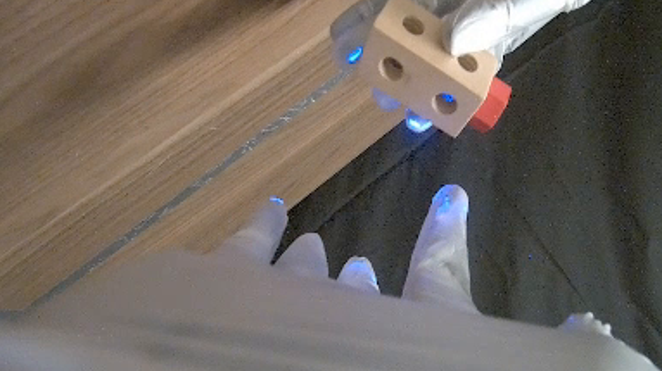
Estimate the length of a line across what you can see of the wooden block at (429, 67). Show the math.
Real span ~ 6.0 cm
Opposite edges: (371, 29), (481, 101)
Span in the image = sqrt((481 - 371)**2 + (101 - 29)**2) = 131 px
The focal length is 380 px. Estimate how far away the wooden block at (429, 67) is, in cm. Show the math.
Depth = focal length * real span / span in the image = 380 * 6.0 / 131 = 17.4 cm
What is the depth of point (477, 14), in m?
0.17
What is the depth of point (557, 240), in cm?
70.7
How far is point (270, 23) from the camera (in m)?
0.30
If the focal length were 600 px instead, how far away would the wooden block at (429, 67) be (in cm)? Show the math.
Depth = focal length * real span / span in the image = 600 * 6.0 / 131 = 27.5 cm
